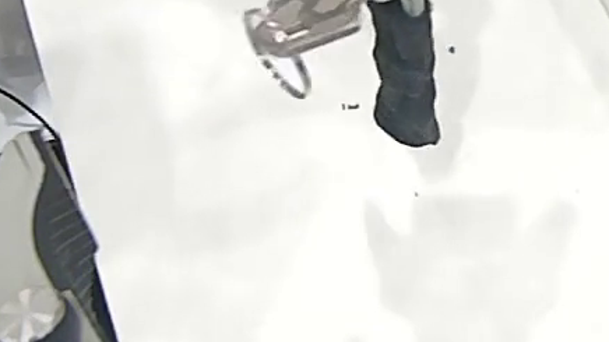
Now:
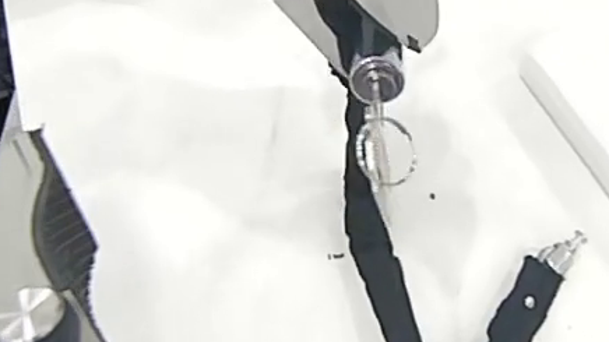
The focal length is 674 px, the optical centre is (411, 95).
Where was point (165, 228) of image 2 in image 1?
[175, 66]
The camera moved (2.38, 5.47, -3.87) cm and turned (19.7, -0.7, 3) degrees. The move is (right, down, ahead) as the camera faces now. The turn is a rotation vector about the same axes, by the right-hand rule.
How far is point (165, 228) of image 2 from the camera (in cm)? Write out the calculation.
Same point in image 1: (175, 66)
Lens distortion: small
Without the rotation = (175, 66) rotated by (-19.7, 0.7, -3) degrees = (178, 317)
Disparity in y = 317 - 228 = 89 px
Pixels from centre = 317 - 95 = 222 px
Depth = (focal length * move down - pixels from centre * move ahead) / disparity = (674 * 5.47 - 222 * (-3.87)) / 89 = (3686.78 - (-859.14)) / 89 = 4545.92 / 89 = 51.1 cm
